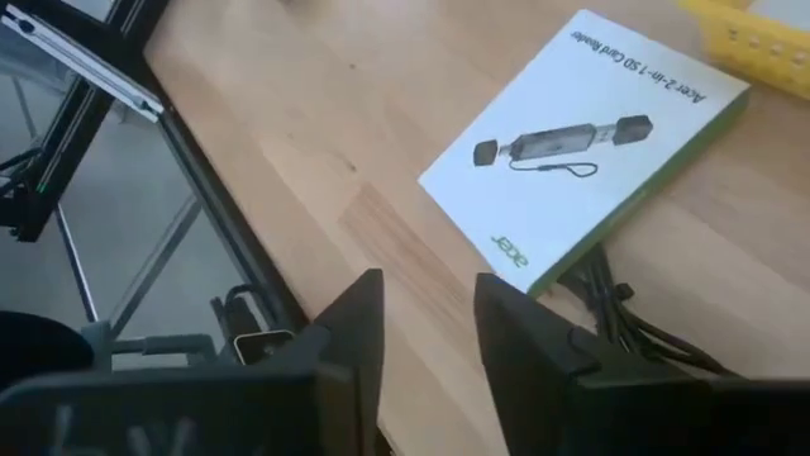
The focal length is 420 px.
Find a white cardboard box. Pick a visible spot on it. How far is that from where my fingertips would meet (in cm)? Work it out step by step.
Where the fingertips would meet: at (444, 297), depth ≈ 10.9 cm
White cardboard box: at (625, 105), depth ≈ 17.5 cm
Ahead = object depth - fingertip depth = 17.5 - 10.9 = 6.6 cm
Right of the fingertips ≈ 8.3 cm
Down from the fingertips ≈ -7.0 cm
Straight-line distance = √(ahead² + right² + down²) = √(6.6² + 8.3² + (-7.0)²) = 12.7 cm
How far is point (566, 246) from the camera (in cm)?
17.2
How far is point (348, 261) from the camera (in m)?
0.268
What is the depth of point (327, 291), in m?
0.274
